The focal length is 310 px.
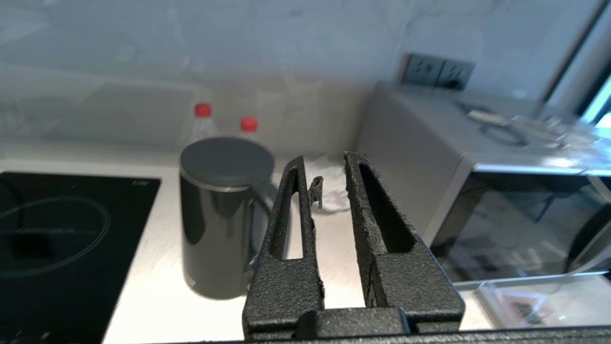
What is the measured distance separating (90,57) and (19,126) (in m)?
0.242

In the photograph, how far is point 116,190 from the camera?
585mm

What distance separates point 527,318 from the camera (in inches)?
21.23

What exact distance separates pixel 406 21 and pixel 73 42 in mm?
659

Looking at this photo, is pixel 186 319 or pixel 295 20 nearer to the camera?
pixel 186 319

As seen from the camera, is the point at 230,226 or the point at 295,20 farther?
the point at 295,20

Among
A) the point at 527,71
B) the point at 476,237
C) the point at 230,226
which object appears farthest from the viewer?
the point at 527,71

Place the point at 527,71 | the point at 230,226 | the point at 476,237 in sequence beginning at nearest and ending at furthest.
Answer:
the point at 230,226 < the point at 476,237 < the point at 527,71

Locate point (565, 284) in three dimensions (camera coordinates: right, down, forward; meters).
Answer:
(0.537, 0.230, 0.631)

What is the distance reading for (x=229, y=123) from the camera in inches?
28.49

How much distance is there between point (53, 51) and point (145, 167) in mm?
278

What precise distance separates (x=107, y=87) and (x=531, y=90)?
989 millimetres

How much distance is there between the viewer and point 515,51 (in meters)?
0.690

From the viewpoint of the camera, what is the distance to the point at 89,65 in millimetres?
616

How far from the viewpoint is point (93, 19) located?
0.570 m

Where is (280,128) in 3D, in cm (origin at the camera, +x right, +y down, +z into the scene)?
(-6.4, -10.6, 74.5)

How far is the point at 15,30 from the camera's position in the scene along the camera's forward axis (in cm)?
56.8

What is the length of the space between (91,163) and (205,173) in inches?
17.65

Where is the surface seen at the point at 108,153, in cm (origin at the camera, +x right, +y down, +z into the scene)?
(-43.6, -4.2, 67.2)

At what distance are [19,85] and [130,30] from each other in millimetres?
266

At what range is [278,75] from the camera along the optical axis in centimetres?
66.8

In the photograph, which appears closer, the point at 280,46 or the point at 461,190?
the point at 461,190

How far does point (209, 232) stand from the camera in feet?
1.242
